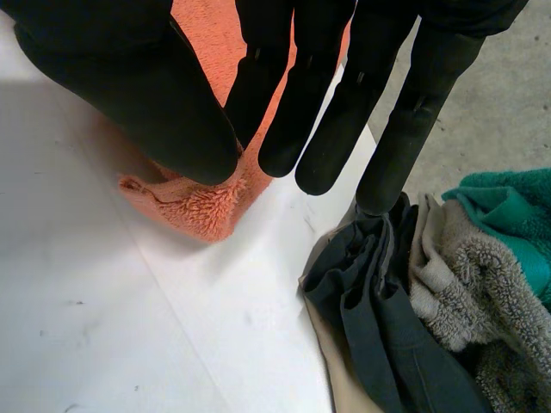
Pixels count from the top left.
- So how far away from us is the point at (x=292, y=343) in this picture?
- I'd say 21.7 centimeters.
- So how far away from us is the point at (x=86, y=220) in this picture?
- I'd say 13.4 centimeters.
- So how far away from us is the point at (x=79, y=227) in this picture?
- I'd say 13.1 centimeters.
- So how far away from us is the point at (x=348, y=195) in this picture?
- I'd say 39.1 centimeters.
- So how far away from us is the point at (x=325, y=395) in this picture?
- I'd say 22.9 centimeters.
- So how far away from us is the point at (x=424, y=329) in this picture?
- I'd say 21.6 centimeters.
